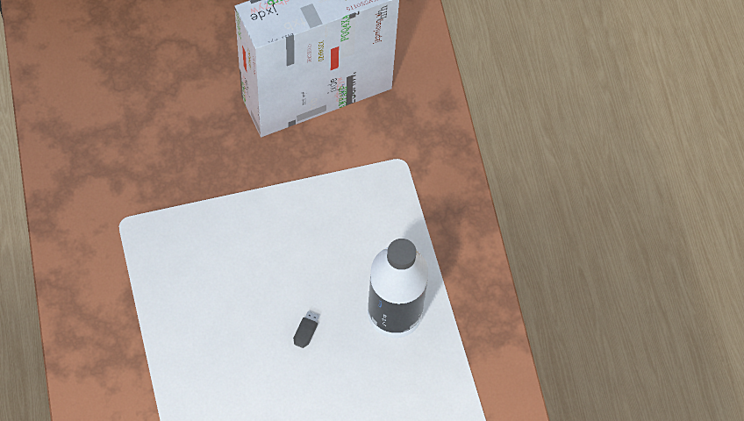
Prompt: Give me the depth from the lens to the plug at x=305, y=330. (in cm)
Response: 183

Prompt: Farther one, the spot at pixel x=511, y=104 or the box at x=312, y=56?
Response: spot at pixel x=511, y=104

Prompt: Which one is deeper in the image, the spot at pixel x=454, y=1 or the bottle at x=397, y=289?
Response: spot at pixel x=454, y=1

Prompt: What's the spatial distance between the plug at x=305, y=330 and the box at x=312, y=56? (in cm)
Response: 30

